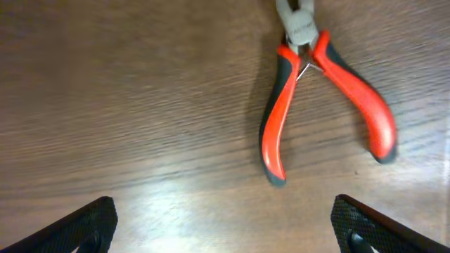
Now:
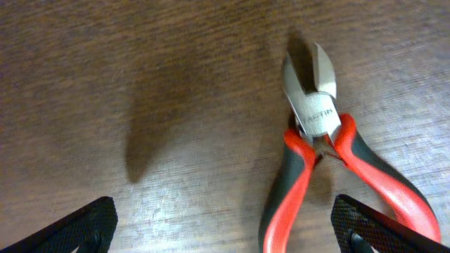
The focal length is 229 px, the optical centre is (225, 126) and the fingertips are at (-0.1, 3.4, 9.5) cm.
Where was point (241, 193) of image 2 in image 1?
[244, 106]
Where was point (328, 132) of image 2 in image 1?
[309, 42]
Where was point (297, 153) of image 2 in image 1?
[287, 59]
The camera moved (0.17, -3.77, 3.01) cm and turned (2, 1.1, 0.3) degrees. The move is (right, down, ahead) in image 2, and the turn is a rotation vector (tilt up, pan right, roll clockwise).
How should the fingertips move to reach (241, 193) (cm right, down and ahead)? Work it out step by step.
In image 1: (244, 106)
Lens distortion: small
Without the rotation = (244, 106) rotated by (-2, -1.1, -0.3) degrees = (239, 114)
Shift in y = 114 - 193 = -79 px
Pixels from centre = 114 - 126 = -12 px
Depth = (focal length * move down - pixels from centre * move ahead) / shift = (229 * (-3.77) - (-12) * 3.01) / (-79) = (-863.33 - (-36.12)) / (-79) = -827.21 / (-79) = 10.5 cm
Right of the camera = (x - centre x) * depth / focal length = (241 - 225) * 10.5 / 229 = 0.7 cm
Down from the camera = (y - centre y) * depth / focal length = (193 - 126) * 10.5 / 229 = 3.1 cm
Offset = (right, down, depth) - fingertips = (0.7, 3.1, 10.5) - (-0.1, 3.4, 9.5) = (0.8, -0.3, 1.0) cm
Between the fingers? maybe
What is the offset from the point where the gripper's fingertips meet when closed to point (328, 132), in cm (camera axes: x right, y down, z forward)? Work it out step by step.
In image 1: (309, 42)
Lens distortion: small
Without the rotation = (309, 42) rotated by (-2, -1.1, -0.3) degrees = (303, 51)
Shift in y = 51 - 132 = -81 px
Pixels from centre = 51 - 126 = -75 px
Depth = (focal length * move down - pixels from centre * move ahead) / shift = (229 * (-3.77) - (-75) * 3.01) / (-81) = (-863.33 - (-225.75)) / (-81) = -637.58 / (-81) = 7.9 cm
Right of the camera = (x - centre x) * depth / focal length = (328 - 225) * 7.9 / 229 = 3.6 cm
Down from the camera = (y - centre y) * depth / focal length = (132 - 126) * 7.9 / 229 = 0.2 cm
Offset = (right, down, depth) - fingertips = (3.6, 0.2, 7.9) - (-0.1, 3.4, 9.5) = (3.7, -3.2, -1.6) cm
Between the fingers? no
